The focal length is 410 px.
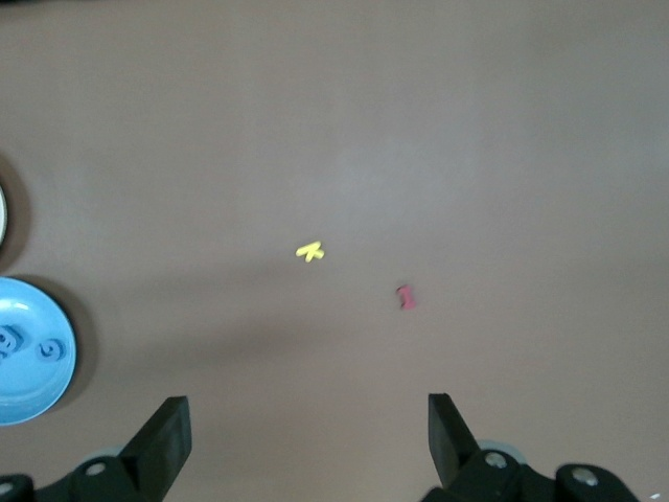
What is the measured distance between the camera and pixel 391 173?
550mm

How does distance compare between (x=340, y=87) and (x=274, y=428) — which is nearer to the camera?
(x=340, y=87)

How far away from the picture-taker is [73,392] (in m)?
0.556

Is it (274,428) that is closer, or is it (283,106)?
(283,106)

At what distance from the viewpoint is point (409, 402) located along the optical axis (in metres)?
0.583

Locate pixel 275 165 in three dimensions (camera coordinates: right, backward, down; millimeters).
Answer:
(-82, -541, -116)

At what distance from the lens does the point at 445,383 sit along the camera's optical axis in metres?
0.583

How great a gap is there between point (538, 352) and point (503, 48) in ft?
1.408

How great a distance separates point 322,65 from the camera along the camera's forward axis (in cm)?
53.2

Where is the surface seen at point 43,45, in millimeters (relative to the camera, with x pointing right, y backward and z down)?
(-374, -512, -264)

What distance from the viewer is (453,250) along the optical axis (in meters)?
0.565

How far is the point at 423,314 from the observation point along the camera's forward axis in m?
0.572

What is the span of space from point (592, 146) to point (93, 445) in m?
0.815

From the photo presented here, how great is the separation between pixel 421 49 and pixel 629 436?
642 mm

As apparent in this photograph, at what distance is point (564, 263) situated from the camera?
1.883 ft

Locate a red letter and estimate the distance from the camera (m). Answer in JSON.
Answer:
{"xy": [407, 297], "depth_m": 0.567}

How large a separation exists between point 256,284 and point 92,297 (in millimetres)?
222
